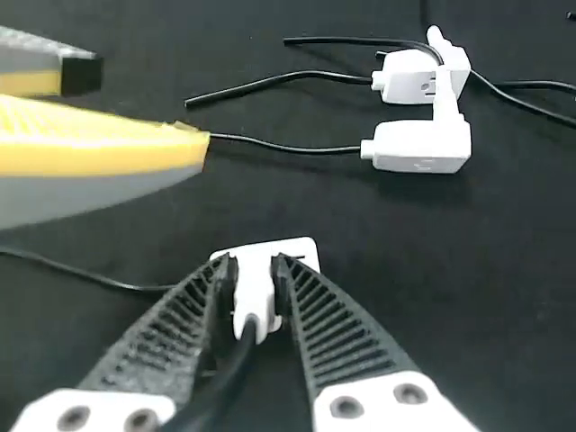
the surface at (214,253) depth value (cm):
21.8
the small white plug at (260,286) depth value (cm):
12.3
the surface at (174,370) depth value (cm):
8.4
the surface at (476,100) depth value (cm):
26.3
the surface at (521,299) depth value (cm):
19.6
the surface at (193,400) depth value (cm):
7.8
